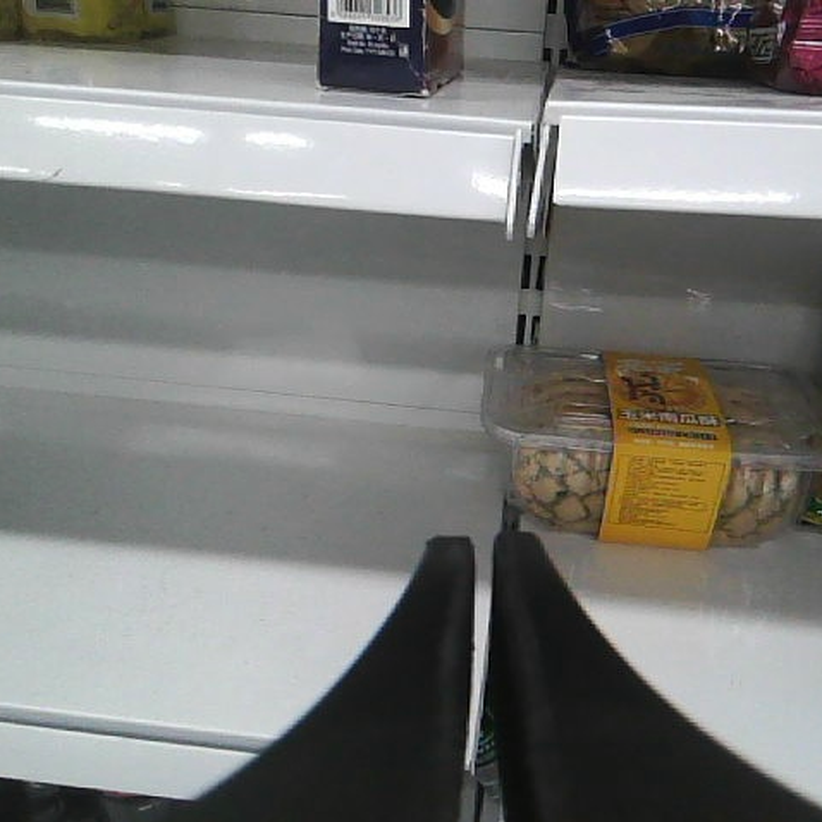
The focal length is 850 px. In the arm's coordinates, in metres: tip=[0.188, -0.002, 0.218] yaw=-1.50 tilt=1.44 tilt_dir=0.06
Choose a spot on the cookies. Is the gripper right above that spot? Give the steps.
Cookies: at (389, 42)
Spot straight below the gripper: (478, 599)
Error right in the image ≈ -0.032 m
Error up in the image ≈ 0.250 m
Image right, in the arm's axes = (cos(yaw), sin(yaw)) = (cos(-1.50), sin(-1.50)) = (0.071, -0.997)
Image up, in the arm's axes = (-sin(yaw), cos(yaw)) = (0.997, 0.071)
Move = error right × image right + error up × image up = -0.032 × (0.071, -0.997) + 0.250 × (0.997, 0.071) = (0.247, 0.050) m
Goal = tip + move = (0.188, -0.002) + (0.247, 0.050) = (0.435, 0.048) m
Distance to move = √(0.247² + 0.050²) = 0.252 m
Lined up (within 0.02 m)? 0.252 ≥ 0.02, so no
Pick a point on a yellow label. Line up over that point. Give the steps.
Yellow label: at (661, 447)
Spot straight below the gripper: (478, 599)
Error right in the image ≈ 0.130 m
Error up in the image ≈ 0.352 m
Image right, in the arm's axes = (cos(yaw), sin(yaw)) = (cos(-1.50), sin(-1.50)) = (0.071, -0.997)
Image up, in the arm's axes = (-sin(yaw), cos(yaw)) = (0.997, 0.071)
Move = error right × image right + error up × image up = 0.130 × (0.071, -0.997) + 0.352 × (0.997, 0.071) = (0.360, -0.105) m
Goal = tip + move = (0.188, -0.002) + (0.360, -0.105) = (0.548, -0.107) m
Distance to move = √(0.360² + (-0.105)²) = 0.375 m
Lined up already (within 0.02 m)? 0.375 ≥ 0.02, so no
